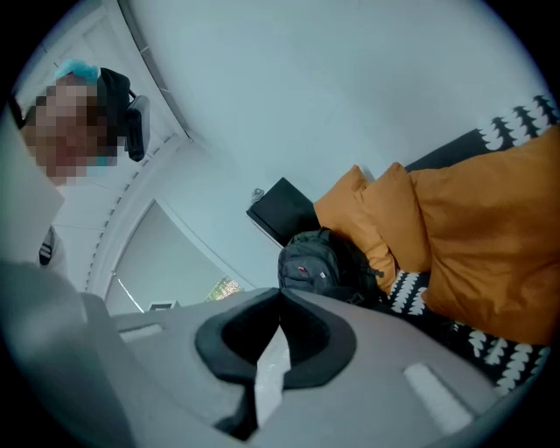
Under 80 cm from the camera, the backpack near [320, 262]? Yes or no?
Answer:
yes
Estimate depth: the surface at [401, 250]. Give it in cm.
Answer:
35.8
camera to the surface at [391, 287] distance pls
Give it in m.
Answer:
0.402
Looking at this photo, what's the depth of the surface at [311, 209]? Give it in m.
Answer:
1.106
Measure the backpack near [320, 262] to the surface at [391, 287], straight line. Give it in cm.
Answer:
32.6
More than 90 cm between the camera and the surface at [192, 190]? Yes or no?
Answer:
yes
